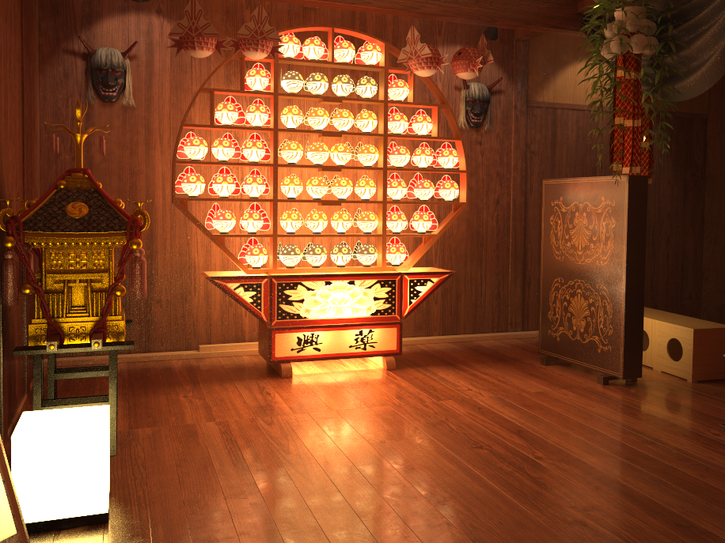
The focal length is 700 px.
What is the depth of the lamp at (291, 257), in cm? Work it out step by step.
Edge pixels: (289, 243), (289, 268)
Real size ~ 15.4 cm
Size in pixels = 268 - 243 = 25 px
Depth = focal length * real size / size in pixels = 700 * 15.4 / 25 = 431.2 cm
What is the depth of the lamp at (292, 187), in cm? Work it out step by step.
Edge pixels: (284, 177), (299, 194)
Real size ~ 14.4 cm
Size in pixels = sqrt((299 - 284)**2 + (194 - 177)**2) = 23 px
Depth = focal length * real size / size in pixels = 700 * 14.4 / 23 = 438.3 cm
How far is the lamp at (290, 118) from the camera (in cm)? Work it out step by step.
Edge pixels: (280, 116), (303, 117)
Real size ~ 15.0 cm
Size in pixels = sqrt((303 - 280)**2 + (117 - 116)**2) = 23 px
Depth = focal length * real size / size in pixels = 700 * 15.0 / 23 = 456.5 cm
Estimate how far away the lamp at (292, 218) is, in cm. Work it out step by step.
Edge pixels: (282, 228), (300, 212)
Real size ~ 15.0 cm
Size in pixels = sqrt((300 - 282)**2 + (228 - 212)**2) = 24 px
Depth = focal length * real size / size in pixels = 700 * 15.0 / 24 = 437.5 cm
